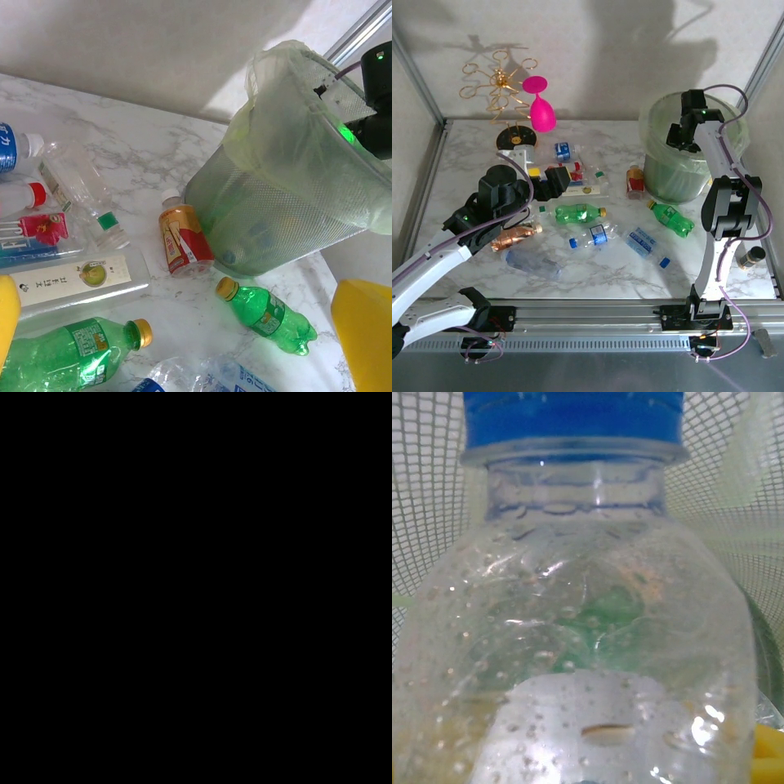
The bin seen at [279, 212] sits 16 inches from the camera.
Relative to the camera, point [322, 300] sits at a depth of 25 inches.
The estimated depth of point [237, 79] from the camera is 29 inches.
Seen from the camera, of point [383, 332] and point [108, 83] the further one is point [108, 83].
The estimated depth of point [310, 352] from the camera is 21 inches.
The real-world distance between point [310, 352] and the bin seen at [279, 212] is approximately 11 inches.
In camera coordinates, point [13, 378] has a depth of 10 inches.
